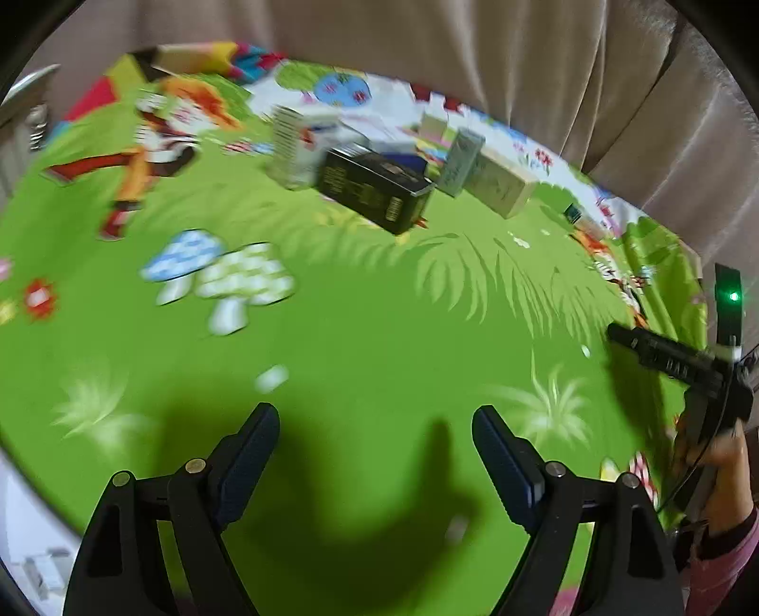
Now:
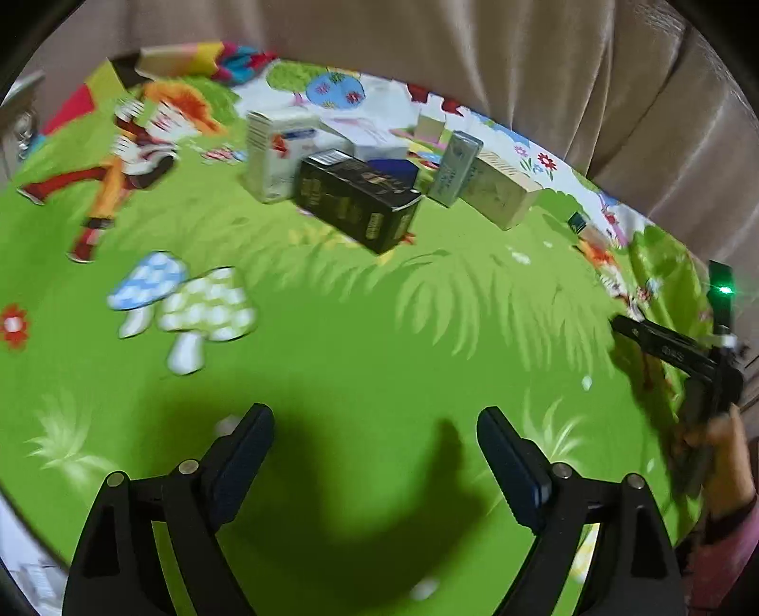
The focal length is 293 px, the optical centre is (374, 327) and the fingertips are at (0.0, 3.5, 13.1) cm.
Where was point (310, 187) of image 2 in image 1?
[335, 176]
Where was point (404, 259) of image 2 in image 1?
[420, 240]
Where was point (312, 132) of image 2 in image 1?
[333, 126]
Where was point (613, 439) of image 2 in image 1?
[611, 407]
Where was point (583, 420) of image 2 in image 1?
[583, 382]
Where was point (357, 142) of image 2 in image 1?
[371, 137]
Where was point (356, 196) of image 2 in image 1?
[378, 183]
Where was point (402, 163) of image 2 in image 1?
[411, 157]
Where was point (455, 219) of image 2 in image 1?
[461, 207]
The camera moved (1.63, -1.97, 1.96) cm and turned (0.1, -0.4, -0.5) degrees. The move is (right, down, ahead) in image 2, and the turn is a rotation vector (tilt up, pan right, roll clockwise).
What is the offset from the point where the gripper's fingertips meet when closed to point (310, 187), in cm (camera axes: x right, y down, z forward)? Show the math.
Same point in image 1: (335, 176)
Lens distortion: too large to triangulate
Depth by eye ≈ 18.8 cm
Right of the camera ≈ -4.5 cm
Down from the camera ≈ -9.9 cm
Offset = (right, down, depth) − fingertips = (-4.5, -9.9, 18.8) − (0.0, 3.5, 13.1) = (-4.5, -13.4, 5.7) cm
Is that point where the fingertips would close? no
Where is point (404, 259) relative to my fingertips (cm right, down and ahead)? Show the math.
Same point in image 1: (420, 240)
Lens distortion: small
Without the rotation = (420, 240) rotated by (-0.1, 0.4, 0.5) degrees = (423, 241)
Disparity in x = 423 − 404 = 19 px
Pixels from centre = 423 − 374 = 49 px
Depth = (focal length × move right − pixels from centre × move ahead) ÷ disparity = (293 × 1.63 − 49 × 1.96) ÷ 19 = (477.59 − 96.04) ÷ 19 = 381.55 ÷ 19 = 20.1 cm
Right of the camera = (x − centre x) × depth ÷ focal length = (404 − 374) × 20.1 ÷ 293 = 2.1 cm
Down from the camera = (y − centre y) × depth ÷ focal length = (259 − 327) × 20.1 ÷ 293 = -4.7 cm
Offset = (right, down, depth) − fingertips = (2.1, -4.7, 20.1) − (0.0, 3.5, 13.1) = (2.1, -8.2, 7.0) cm
Is that point where the fingertips would close? no
